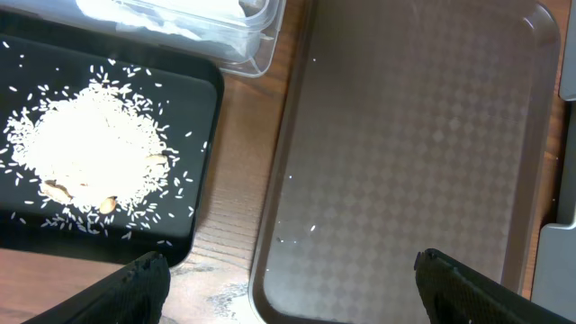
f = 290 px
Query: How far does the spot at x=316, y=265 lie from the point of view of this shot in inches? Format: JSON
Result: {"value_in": 12.0}
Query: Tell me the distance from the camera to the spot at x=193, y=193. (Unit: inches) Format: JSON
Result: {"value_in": 11.3}
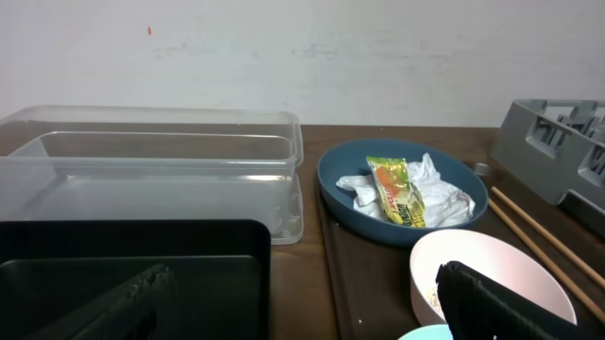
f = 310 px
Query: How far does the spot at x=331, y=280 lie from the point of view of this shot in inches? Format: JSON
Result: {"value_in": 11.7}
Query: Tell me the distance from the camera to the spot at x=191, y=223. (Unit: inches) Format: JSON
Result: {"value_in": 11.7}
